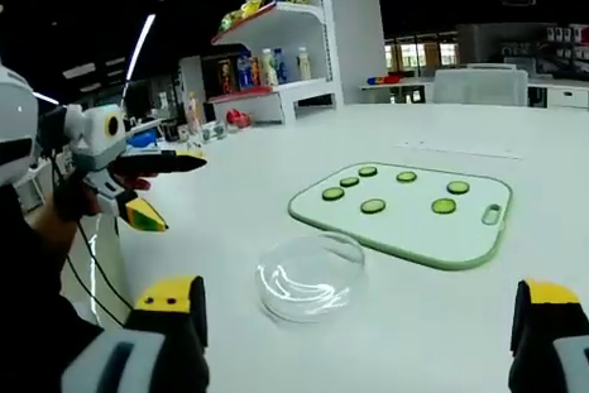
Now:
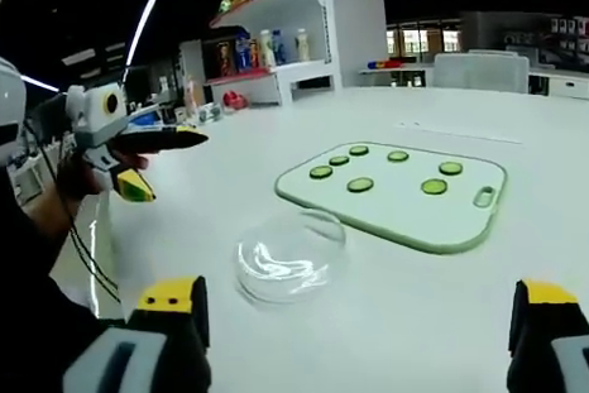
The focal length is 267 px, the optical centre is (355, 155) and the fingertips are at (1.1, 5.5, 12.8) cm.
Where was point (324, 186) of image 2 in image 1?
[337, 208]
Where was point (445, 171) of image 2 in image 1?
[453, 190]
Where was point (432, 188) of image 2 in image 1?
[442, 208]
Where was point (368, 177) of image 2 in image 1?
[380, 198]
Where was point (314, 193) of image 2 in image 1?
[328, 215]
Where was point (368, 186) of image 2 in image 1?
[380, 207]
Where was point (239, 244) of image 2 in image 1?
[260, 267]
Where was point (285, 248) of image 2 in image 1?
[305, 270]
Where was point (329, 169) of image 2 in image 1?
[340, 191]
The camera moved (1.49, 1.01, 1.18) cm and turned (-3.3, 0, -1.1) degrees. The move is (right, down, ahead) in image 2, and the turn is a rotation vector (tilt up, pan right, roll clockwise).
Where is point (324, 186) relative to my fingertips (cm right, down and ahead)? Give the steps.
In image 1: (337, 208)
Lens distortion: too large to triangulate
Estimated depth ≈ 34.4 cm
Right of the camera = (x - centre x) × depth / focal length = (324 - 355) × 34.4 / 267 = -4.0 cm
Down from the camera = (y - centre y) × depth / focal length = (186 - 155) × 34.4 / 267 = 4.0 cm
Offset = (right, down, depth) - fingertips = (-4.0, 4.0, 34.4) - (1.1, 5.5, 12.8) = (-5.1, -1.5, 21.6) cm
Between the fingers? no
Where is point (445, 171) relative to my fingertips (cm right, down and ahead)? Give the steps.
In image 1: (453, 190)
Lens distortion: small
Corrected for the turn = (453, 190) rotated by (3.3, 0, 1.1) degrees = (452, 176)
Parallax in x = 452 - 445 = 7 px, too small to triangulate
Estimated depth ≈ 33.9 cm
Right of the camera ≈ 11.9 cm
Down from the camera ≈ 2.1 cm
Offset = (right, down, depth) - fingertips = (11.9, 2.1, 33.9) - (1.1, 5.5, 12.8) = (10.8, -3.4, 21.1) cm
Between the fingers? no
